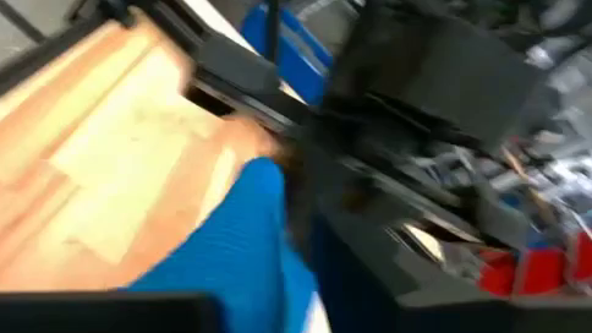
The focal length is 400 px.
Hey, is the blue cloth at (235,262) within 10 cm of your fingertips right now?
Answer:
Yes.
